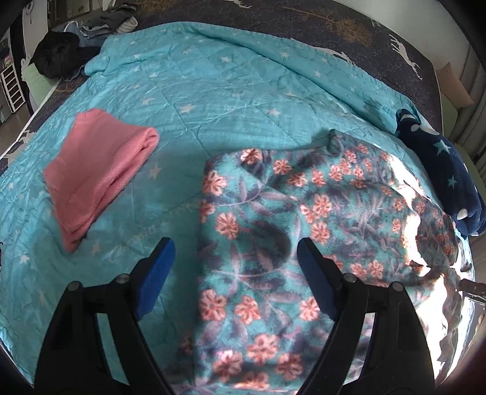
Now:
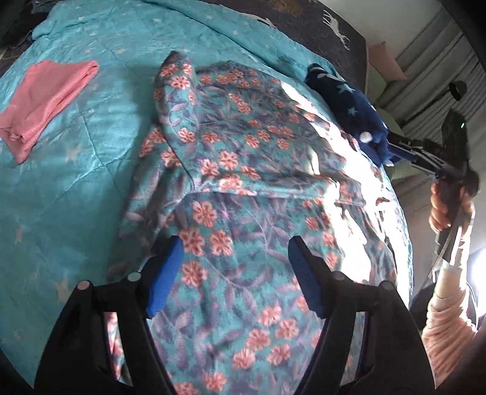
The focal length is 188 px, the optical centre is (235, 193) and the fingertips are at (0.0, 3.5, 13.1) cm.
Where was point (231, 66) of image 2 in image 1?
[341, 143]
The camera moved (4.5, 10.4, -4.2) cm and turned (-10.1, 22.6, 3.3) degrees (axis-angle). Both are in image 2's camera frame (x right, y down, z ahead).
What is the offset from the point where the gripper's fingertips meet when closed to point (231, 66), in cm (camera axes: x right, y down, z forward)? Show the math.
In image 1: (341, 143)
Lens distortion: too large to triangulate
Estimated depth ≈ 24.9 cm
Right of the camera ≈ -0.6 cm
Down from the camera ≈ -20.1 cm
Offset = (right, down, depth) - fingertips = (-0.6, -20.1, 24.9) - (0.0, 3.5, 13.1) = (-0.6, -23.6, 11.8) cm
If I closed now, would that point be between the fingertips? no
